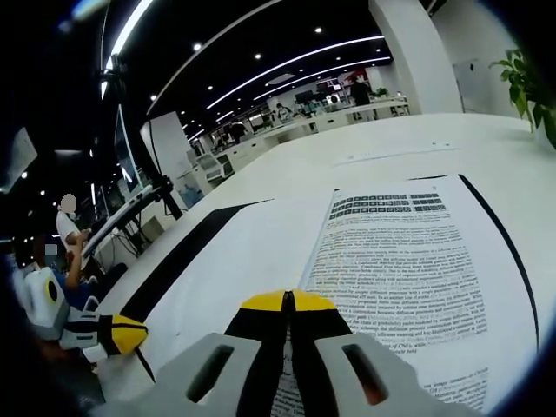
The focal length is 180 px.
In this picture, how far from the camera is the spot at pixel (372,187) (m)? 0.217 m
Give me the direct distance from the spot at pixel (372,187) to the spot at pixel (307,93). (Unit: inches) 220.9 in
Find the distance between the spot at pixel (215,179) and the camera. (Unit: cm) 302.2 cm
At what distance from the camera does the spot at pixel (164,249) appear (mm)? 335 mm
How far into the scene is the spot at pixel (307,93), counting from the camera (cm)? 456.1 cm
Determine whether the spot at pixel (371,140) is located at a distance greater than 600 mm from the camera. no
